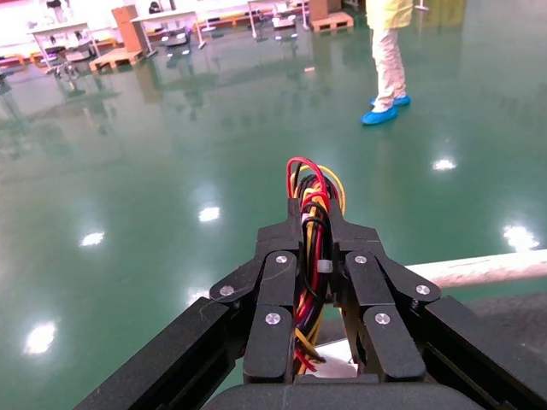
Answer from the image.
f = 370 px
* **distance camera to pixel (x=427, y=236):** 171.2 centimeters.
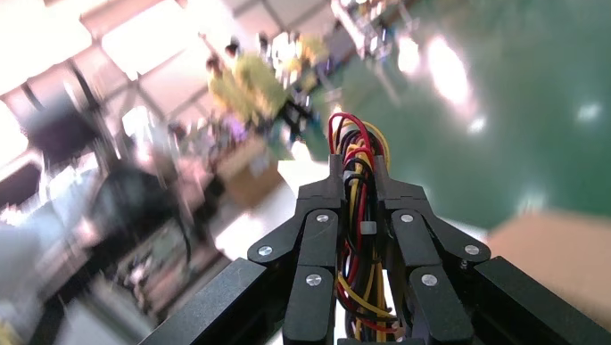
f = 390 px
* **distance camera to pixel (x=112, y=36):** 683.0 centimeters.
